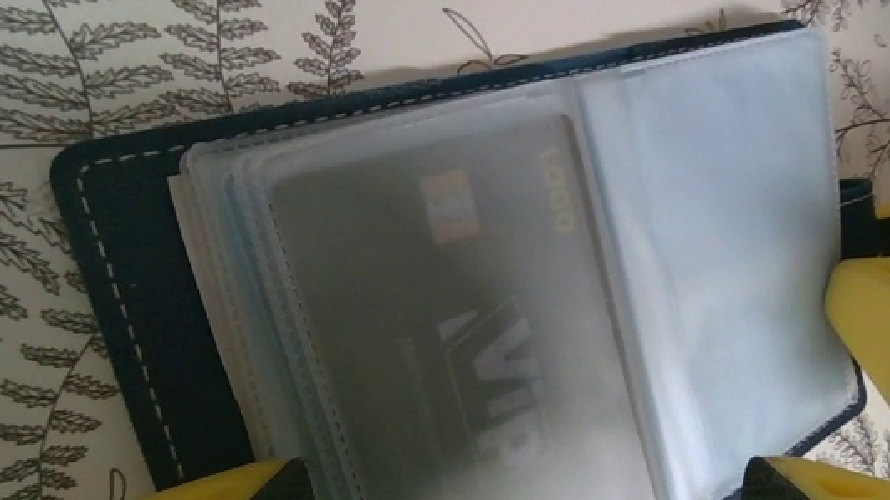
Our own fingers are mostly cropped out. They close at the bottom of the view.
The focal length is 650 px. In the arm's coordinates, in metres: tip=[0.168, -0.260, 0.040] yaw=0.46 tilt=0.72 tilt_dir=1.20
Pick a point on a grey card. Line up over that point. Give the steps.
Grey card: pixel (474, 350)
Going straight down, the gripper lands at: (471, 459)
Error right in the picture ≈ 0.000 m
Error up in the picture ≈ 0.018 m
Picture right, in the arm's axes = (cos(yaw), sin(yaw)) = (cos(0.46), sin(0.46)) = (0.896, 0.444)
Picture up, in the arm's axes = (-sin(yaw), cos(yaw)) = (-0.444, 0.896)
Move = error right × picture right + error up × picture up = 0.000 × (0.896, 0.444) + 0.018 × (-0.444, 0.896) = (-0.008, 0.016) m
New position = tip + move = (0.168, -0.260) + (-0.008, 0.016) = (0.160, -0.244) m
Distance to move = √((-0.008)² + 0.016²) = 0.018 m
Lined up before moving (within 0.02 m)? 0.018 < 0.02, so yes
